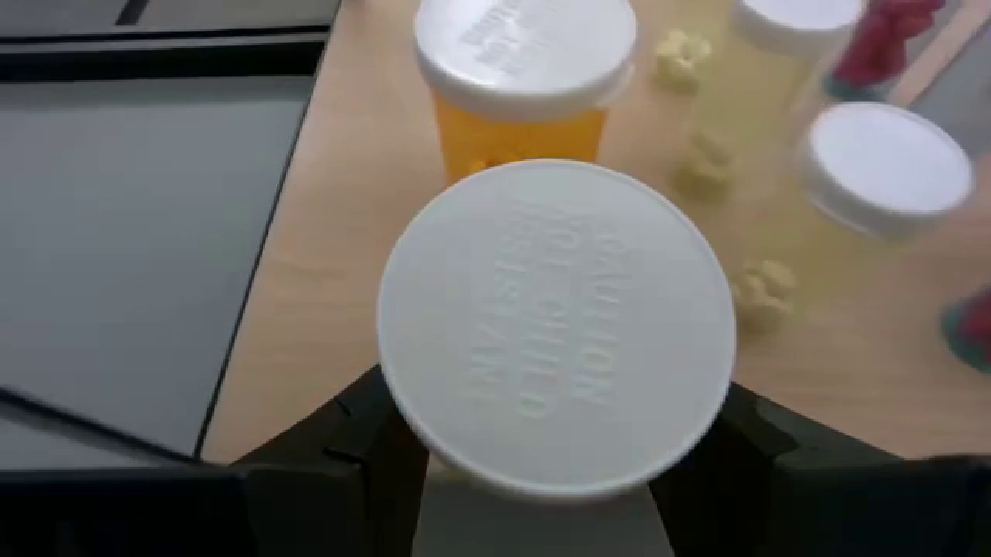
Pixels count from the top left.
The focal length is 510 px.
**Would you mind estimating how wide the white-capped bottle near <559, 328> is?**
Approximately 4.4 cm

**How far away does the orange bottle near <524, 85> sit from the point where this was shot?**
Approximately 9.7 cm

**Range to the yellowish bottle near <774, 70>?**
Approximately 11.5 cm

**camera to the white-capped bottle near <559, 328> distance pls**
Approximately 6.2 cm

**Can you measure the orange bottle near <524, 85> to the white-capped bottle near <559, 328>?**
Approximately 5.6 cm

